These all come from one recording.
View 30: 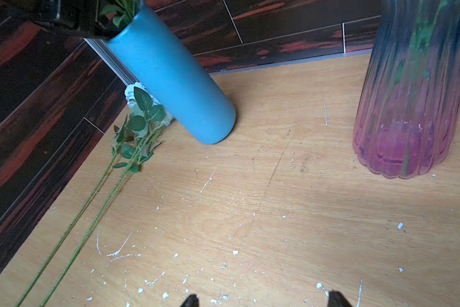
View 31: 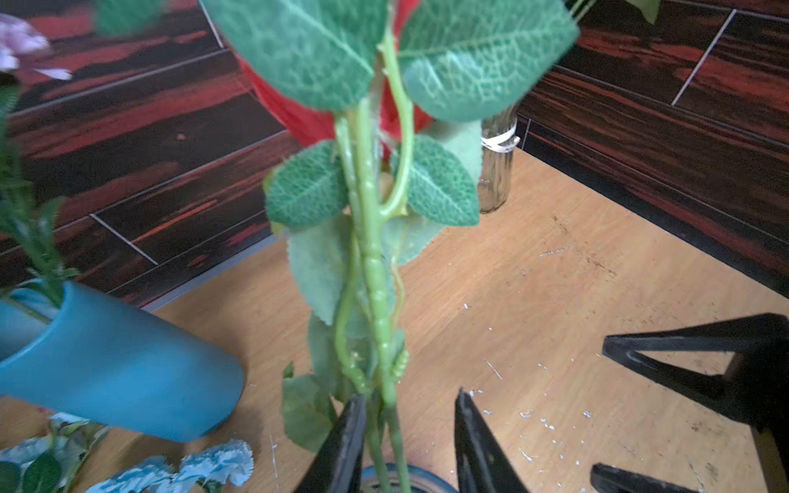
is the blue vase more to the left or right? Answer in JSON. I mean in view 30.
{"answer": "left"}
